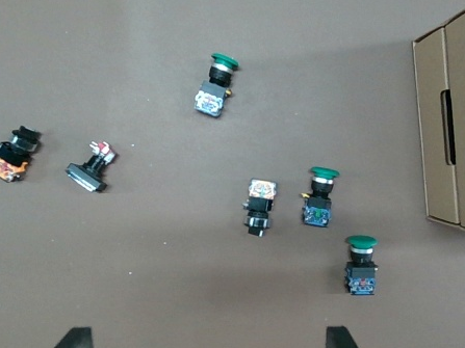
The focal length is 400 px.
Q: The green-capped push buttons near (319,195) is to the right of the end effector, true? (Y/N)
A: Y
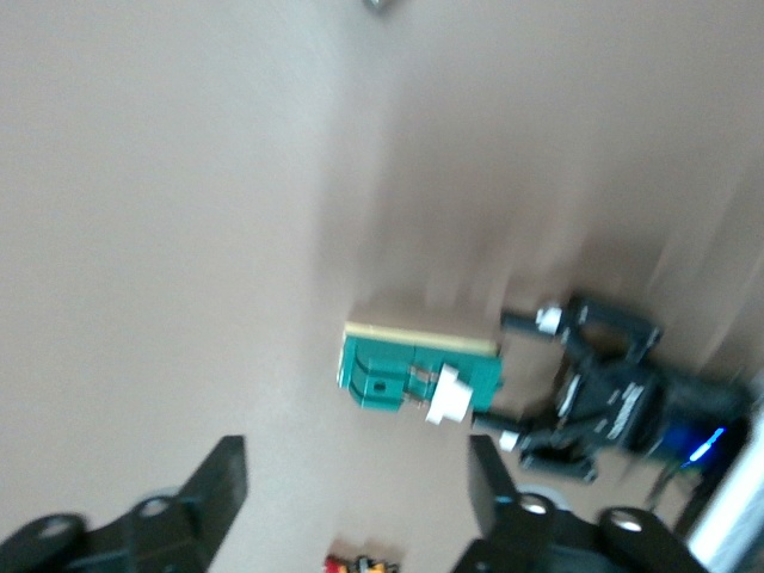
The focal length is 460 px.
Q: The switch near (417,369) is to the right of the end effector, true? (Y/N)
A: Y
